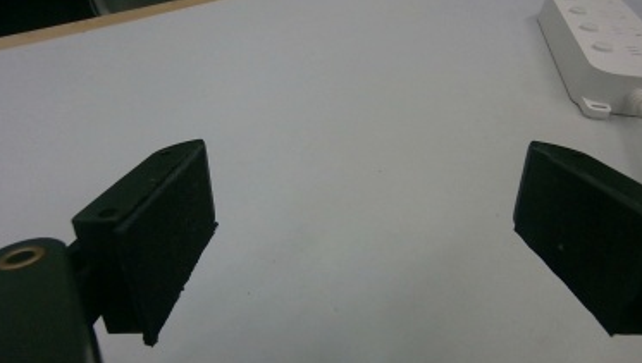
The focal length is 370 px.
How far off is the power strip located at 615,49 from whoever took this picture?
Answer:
The depth of the power strip located at 615,49 is 0.275m.
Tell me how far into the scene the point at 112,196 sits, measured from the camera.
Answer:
The z-distance from the camera to the point at 112,196 is 0.073m.
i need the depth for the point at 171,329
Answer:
In camera coordinates, the point at 171,329 has a depth of 0.153m.
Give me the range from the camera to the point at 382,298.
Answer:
The camera depth at the point at 382,298 is 0.160m.
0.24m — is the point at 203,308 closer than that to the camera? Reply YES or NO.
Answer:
YES
